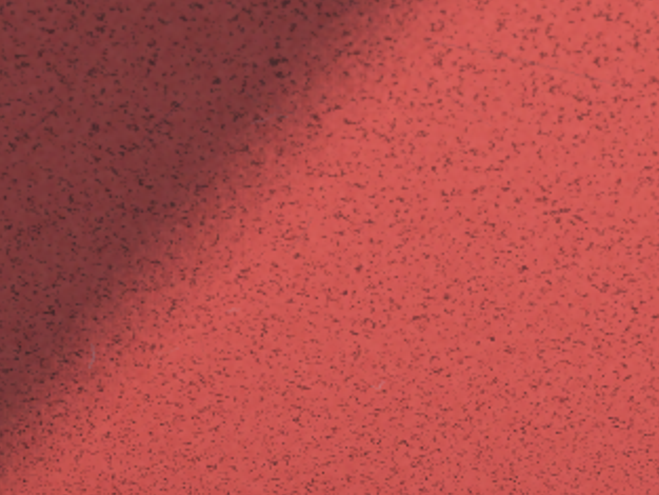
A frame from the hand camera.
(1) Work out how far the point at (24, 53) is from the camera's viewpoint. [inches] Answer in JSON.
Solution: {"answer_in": 11.2}
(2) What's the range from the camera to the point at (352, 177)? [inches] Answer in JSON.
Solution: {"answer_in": 12.1}
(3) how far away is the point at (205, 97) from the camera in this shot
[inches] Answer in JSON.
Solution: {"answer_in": 11.4}
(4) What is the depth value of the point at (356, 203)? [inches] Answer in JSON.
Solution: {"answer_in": 12.3}
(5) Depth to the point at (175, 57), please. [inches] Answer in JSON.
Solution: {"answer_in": 11.1}
